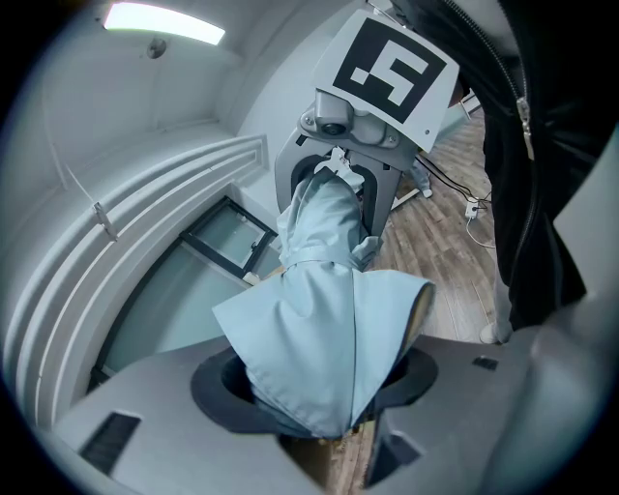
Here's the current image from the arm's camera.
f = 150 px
[request] Which is closest to the camera between the point at [261, 121] and the point at [290, 234]?
[reply] Of the point at [261, 121] and the point at [290, 234], the camera is closer to the point at [290, 234].
[request] the depth at the point at [209, 220]? Round it.
[reply] The depth of the point at [209, 220] is 1.7 meters.
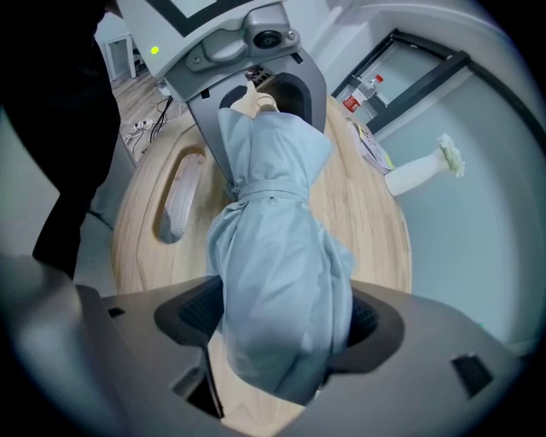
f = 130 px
[request] Which is closest to the camera between the point at [197, 160] and the point at [258, 201]?
[reply] Of the point at [197, 160] and the point at [258, 201], the camera is closer to the point at [258, 201].
[request] the depth at the point at [320, 113]? Round it.
[reply] The depth of the point at [320, 113] is 0.1 meters.
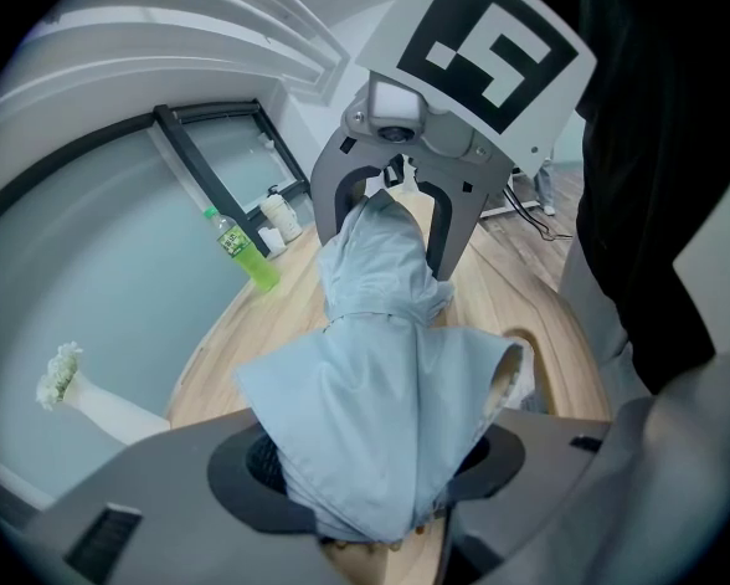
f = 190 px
[request] Which is closest to the camera between the point at [405, 270] and the point at [423, 162]?
[reply] Of the point at [405, 270] and the point at [423, 162], the camera is closer to the point at [423, 162].
[request] the depth at the point at [245, 208]? Round it.
[reply] The depth of the point at [245, 208] is 1.0 meters.
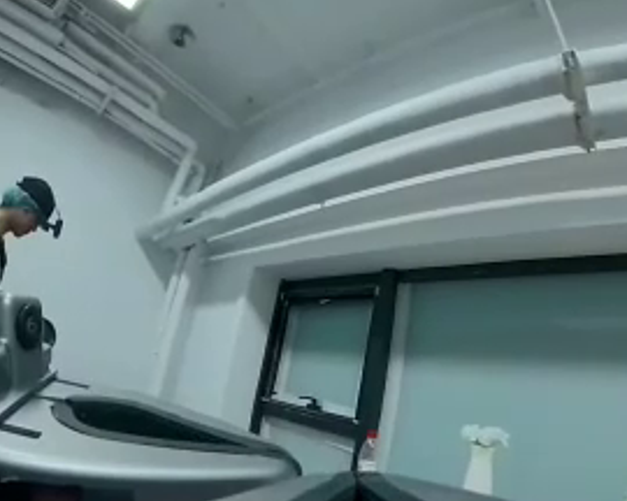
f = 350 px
[request] Which is closest to the camera between the point at [314, 453] and the point at [577, 263]?
[reply] Of the point at [314, 453] and the point at [577, 263], the camera is closer to the point at [577, 263].
[request] the depth at the point at [196, 179]? Round it.
[reply] The depth of the point at [196, 179] is 3.0 meters.
